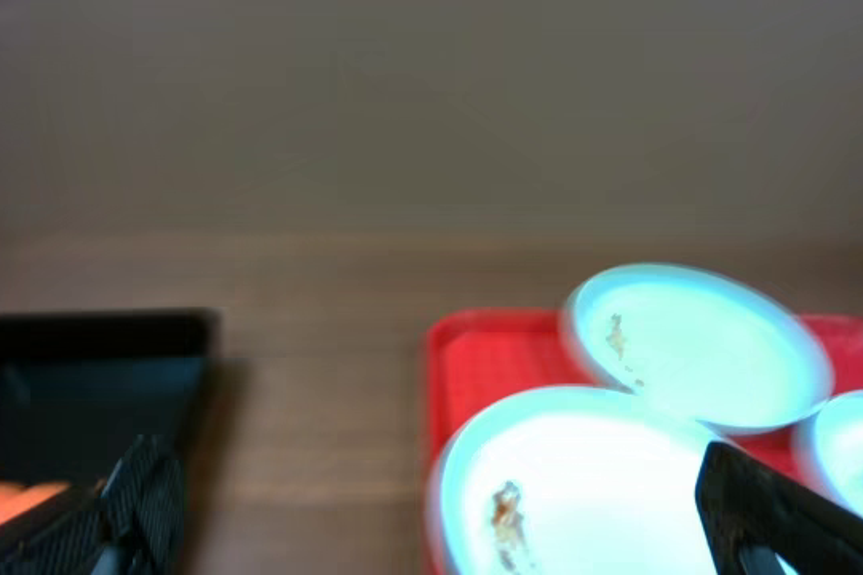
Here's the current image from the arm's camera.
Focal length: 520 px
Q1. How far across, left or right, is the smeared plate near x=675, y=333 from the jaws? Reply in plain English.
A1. It's 7.7 inches right.

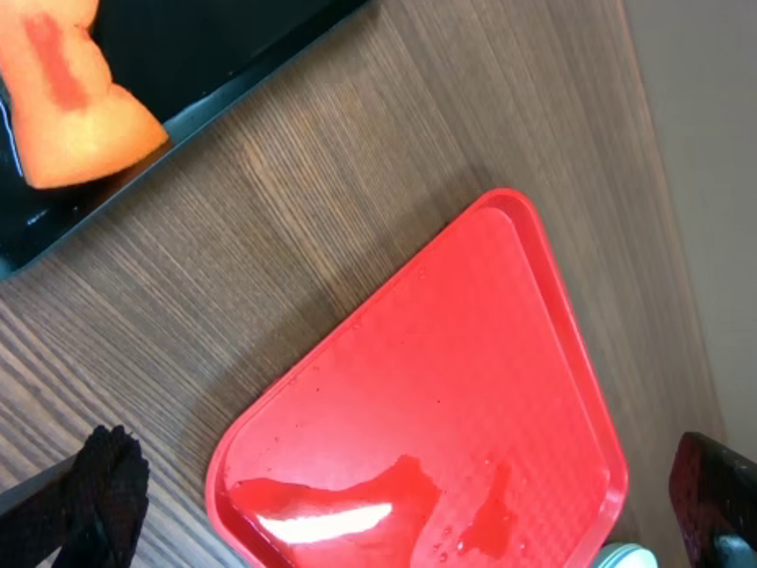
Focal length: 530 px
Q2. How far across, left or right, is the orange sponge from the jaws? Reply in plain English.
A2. It's 4.9 inches left.

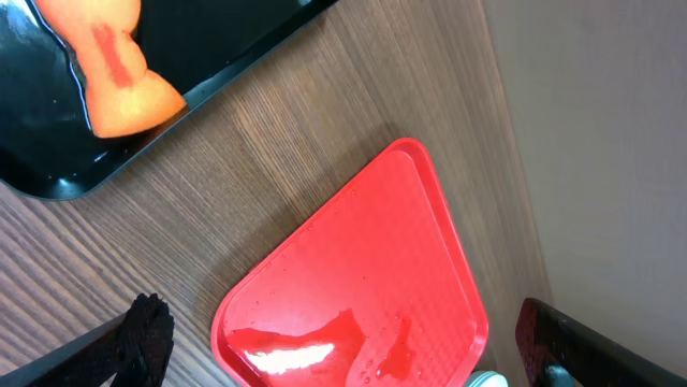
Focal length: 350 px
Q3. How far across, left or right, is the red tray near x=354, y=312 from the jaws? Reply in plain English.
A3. It's 0.5 inches right.

